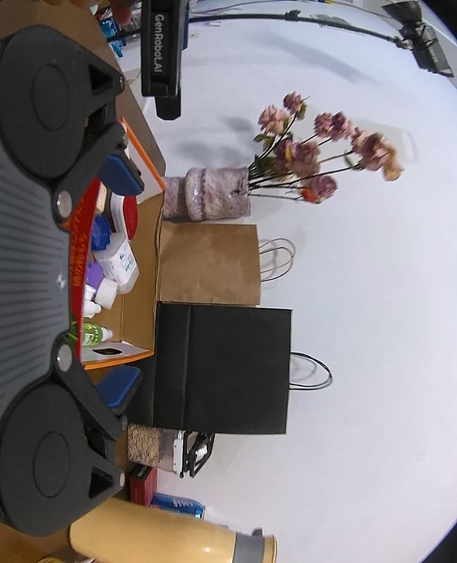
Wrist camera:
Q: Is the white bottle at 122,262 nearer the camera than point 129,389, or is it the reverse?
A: point 129,389
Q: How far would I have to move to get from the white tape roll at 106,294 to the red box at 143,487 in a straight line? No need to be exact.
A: about 44 centimetres
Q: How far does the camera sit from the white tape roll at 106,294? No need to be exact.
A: about 37 centimetres
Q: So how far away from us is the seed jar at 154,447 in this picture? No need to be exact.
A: about 46 centimetres
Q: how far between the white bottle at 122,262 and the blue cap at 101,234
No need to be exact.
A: about 6 centimetres
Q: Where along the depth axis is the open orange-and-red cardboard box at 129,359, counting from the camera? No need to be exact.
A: about 36 centimetres
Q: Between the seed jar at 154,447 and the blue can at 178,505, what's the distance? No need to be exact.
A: about 21 centimetres
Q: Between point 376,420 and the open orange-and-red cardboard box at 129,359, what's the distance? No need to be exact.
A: about 60 centimetres
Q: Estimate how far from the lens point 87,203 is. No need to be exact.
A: about 27 centimetres
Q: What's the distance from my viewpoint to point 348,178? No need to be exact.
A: about 65 centimetres
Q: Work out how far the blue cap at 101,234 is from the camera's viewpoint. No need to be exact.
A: about 36 centimetres
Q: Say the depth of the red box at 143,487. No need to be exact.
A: about 43 centimetres
